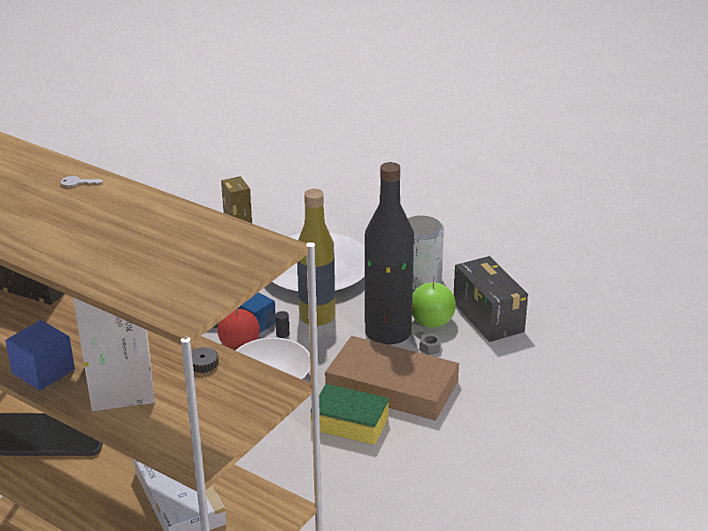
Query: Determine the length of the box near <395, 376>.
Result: Somewhere around 0.18 m.
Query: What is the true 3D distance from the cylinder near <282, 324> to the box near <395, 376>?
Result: They're about 0.23 m apart.
